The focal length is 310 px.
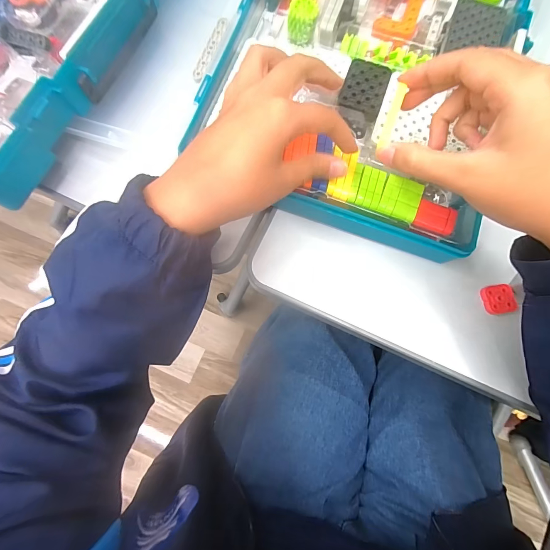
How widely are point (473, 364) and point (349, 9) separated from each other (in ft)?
1.140

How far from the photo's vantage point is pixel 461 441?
362mm

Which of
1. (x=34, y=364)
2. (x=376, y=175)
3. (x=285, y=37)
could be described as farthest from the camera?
(x=285, y=37)

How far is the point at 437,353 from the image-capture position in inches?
10.54

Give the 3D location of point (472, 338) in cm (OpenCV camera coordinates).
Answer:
(17.4, 5.6, 27.1)

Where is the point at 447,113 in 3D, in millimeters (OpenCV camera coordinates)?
(119, -112, 212)

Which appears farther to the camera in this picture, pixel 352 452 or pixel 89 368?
pixel 352 452

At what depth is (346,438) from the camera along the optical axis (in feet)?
1.301

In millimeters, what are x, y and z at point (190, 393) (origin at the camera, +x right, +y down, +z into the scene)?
(-229, 322, 838)

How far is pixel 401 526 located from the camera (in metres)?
0.342

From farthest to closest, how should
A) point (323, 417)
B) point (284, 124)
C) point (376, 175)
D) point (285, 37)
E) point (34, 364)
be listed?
1. point (323, 417)
2. point (285, 37)
3. point (376, 175)
4. point (34, 364)
5. point (284, 124)

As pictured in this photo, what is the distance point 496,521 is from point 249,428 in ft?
0.958

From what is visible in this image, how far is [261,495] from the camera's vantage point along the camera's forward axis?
351 mm

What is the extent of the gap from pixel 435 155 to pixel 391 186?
7.2 centimetres

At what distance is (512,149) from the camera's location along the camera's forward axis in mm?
159

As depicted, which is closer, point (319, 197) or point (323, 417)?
point (319, 197)

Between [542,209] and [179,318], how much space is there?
0.766 feet

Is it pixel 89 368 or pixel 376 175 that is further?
pixel 376 175

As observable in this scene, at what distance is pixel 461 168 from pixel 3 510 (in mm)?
311

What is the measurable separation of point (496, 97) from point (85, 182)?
13.22 inches

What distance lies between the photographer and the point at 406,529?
0.339 metres

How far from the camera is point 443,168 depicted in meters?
0.180

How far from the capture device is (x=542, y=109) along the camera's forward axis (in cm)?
14.9
